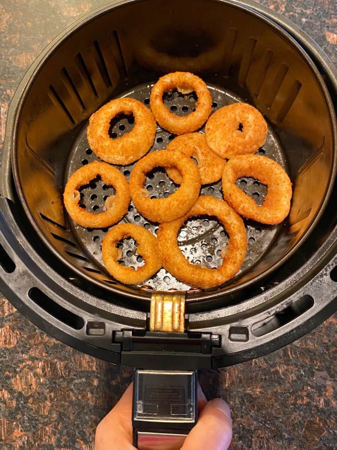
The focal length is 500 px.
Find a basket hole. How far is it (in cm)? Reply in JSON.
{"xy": [283, 316], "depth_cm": 35.3}
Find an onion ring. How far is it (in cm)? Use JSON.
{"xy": [194, 270], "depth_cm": 41.6}
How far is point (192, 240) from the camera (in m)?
0.447
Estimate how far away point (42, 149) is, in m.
0.417
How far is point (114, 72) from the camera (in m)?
0.450
